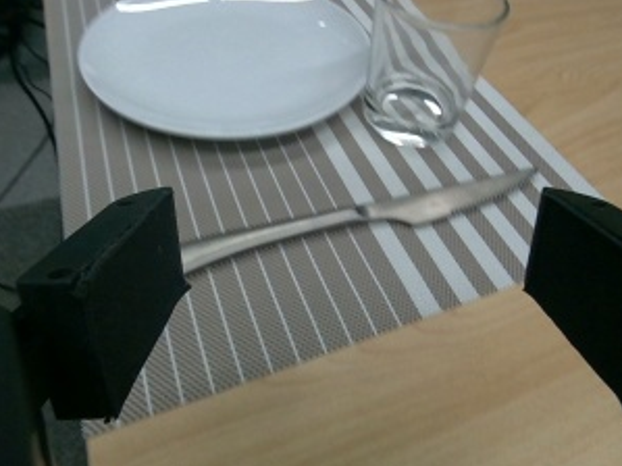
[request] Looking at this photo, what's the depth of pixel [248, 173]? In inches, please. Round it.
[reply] 11 inches
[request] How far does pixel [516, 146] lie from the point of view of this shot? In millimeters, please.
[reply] 298 millimeters
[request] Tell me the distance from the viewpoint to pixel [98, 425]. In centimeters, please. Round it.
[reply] 18 centimeters
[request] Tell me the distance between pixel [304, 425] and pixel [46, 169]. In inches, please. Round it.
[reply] 48 inches
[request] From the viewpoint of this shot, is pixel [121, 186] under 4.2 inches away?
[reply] no
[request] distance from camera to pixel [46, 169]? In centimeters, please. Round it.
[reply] 117 centimeters
